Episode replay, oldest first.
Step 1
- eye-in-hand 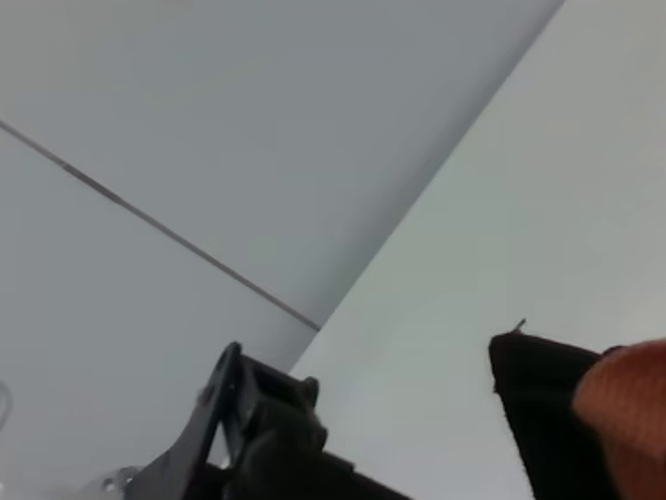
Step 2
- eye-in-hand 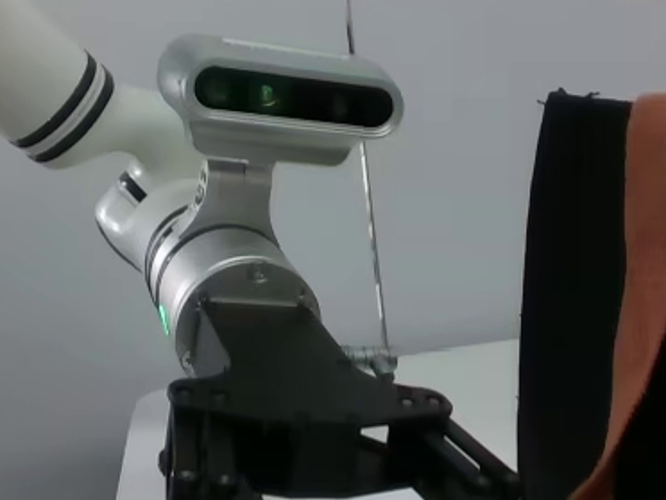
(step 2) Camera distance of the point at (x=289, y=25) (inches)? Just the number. 31.3
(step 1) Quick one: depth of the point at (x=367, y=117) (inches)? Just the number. 29.0
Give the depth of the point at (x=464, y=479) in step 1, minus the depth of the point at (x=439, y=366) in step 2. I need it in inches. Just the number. -8.6
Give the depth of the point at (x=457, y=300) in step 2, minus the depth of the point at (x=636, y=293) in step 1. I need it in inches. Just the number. 12.1
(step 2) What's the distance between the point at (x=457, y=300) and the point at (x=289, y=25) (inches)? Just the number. 9.6
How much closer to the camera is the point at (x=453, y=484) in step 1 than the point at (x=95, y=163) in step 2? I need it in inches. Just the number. 8.8
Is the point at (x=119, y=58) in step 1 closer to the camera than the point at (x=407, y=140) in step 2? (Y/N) Y
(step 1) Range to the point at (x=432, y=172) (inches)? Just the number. 30.1
